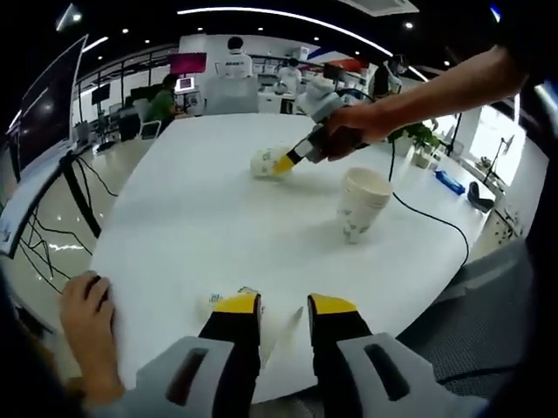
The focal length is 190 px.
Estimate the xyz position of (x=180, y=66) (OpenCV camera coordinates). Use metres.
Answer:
(-1.391, -1.918, 1.612)

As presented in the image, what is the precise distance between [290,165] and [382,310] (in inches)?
11.22

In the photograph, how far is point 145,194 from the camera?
0.333 meters

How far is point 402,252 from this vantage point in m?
0.278

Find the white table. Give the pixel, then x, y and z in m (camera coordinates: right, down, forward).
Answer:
[200,227], at (-0.138, 0.030, 0.283)

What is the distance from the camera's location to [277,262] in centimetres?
25.0

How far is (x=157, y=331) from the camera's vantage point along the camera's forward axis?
0.475 ft

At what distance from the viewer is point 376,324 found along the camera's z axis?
181 millimetres

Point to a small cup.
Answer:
(215,300)

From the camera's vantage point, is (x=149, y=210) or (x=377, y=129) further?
(x=149, y=210)

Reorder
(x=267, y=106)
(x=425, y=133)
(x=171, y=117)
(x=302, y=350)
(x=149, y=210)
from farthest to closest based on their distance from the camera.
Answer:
(x=267, y=106), (x=171, y=117), (x=425, y=133), (x=149, y=210), (x=302, y=350)

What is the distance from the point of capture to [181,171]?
41.8 cm

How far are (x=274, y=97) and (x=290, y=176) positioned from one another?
259.4 cm

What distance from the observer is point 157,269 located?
0.690ft

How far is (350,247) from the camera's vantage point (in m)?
0.282

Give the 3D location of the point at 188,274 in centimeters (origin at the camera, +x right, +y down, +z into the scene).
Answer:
(-12.9, 8.8, 21.5)

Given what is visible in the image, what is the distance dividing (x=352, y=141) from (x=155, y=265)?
15.63 inches

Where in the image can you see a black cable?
(431, 217)

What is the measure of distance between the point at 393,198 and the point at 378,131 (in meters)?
0.221
